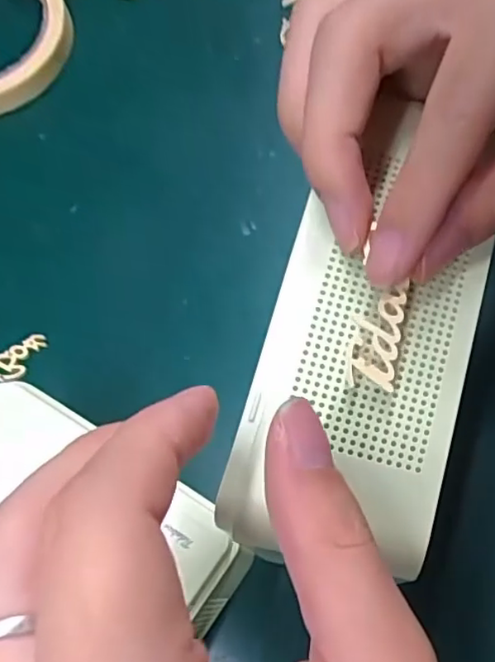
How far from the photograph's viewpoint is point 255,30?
1.155 feet

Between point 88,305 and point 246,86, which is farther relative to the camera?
point 246,86

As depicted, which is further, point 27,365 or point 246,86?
point 246,86

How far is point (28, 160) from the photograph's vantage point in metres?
0.337

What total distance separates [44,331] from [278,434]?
20.6 centimetres

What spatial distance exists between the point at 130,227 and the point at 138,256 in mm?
16

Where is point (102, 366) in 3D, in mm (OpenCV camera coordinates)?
(-61, 19, 280)

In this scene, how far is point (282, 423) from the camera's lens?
111mm

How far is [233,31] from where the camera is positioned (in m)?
0.353

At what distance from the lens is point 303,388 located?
15.2cm

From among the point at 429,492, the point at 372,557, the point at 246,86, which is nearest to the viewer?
the point at 372,557

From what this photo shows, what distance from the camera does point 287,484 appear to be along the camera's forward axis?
106mm

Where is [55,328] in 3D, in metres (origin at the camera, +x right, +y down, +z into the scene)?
(-0.082, 0.004, 0.294)

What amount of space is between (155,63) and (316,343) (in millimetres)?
247

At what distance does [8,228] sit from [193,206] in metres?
0.086

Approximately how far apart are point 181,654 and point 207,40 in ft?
1.102

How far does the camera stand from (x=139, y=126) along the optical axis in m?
0.339

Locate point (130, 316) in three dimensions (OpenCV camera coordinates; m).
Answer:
(-0.050, -0.002, 0.292)

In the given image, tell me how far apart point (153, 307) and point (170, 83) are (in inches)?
4.81

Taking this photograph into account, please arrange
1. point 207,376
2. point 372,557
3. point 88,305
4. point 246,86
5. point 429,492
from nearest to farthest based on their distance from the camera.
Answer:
point 372,557
point 429,492
point 207,376
point 88,305
point 246,86

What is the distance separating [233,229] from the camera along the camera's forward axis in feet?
0.993

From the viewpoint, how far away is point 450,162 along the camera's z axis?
0.136 m
